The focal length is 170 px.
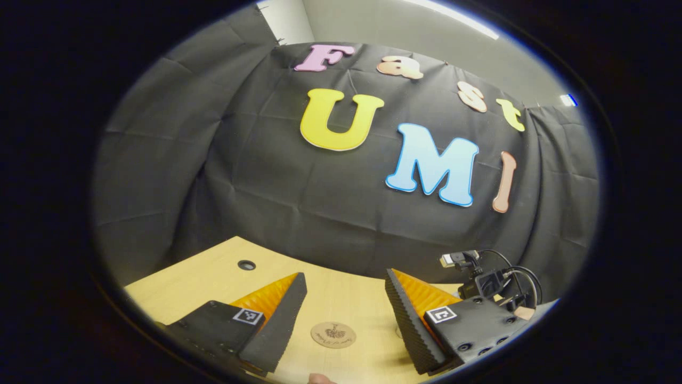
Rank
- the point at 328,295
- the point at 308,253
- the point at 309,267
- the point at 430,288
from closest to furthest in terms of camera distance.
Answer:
the point at 430,288
the point at 328,295
the point at 309,267
the point at 308,253

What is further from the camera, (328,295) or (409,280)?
(328,295)

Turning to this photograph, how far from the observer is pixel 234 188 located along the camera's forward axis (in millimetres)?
692

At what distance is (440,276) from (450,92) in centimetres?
111.3

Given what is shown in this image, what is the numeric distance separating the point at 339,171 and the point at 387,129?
29.4cm

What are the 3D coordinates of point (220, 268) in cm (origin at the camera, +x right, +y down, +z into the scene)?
(-36.1, 24.3, 36.7)

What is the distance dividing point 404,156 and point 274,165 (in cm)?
55.1

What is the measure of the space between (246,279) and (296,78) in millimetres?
1054

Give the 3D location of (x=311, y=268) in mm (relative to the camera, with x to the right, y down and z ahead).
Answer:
(-112, 306, 573)

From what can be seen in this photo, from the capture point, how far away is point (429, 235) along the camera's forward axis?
63.8 cm

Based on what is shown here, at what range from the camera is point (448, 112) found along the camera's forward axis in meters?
0.649

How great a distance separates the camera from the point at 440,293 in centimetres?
8.8

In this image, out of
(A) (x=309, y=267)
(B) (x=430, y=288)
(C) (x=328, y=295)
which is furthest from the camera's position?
(A) (x=309, y=267)

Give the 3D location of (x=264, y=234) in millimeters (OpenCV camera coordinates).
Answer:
(-344, 196, 678)

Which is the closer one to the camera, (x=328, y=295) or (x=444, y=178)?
(x=328, y=295)

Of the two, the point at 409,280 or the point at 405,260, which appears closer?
the point at 409,280

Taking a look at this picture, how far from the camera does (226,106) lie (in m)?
0.718

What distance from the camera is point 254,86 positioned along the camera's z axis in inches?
28.21

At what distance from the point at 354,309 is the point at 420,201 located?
1.696 feet

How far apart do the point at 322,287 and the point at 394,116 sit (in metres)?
0.813

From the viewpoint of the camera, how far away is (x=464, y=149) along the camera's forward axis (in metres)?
0.629

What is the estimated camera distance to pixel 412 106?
0.662m

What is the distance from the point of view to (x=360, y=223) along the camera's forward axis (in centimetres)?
66.0
